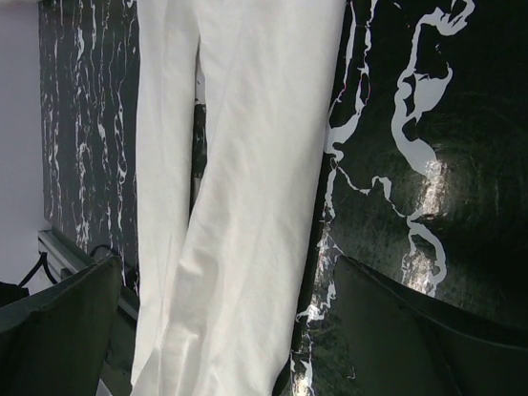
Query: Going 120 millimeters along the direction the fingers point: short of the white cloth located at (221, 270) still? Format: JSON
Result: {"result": false}
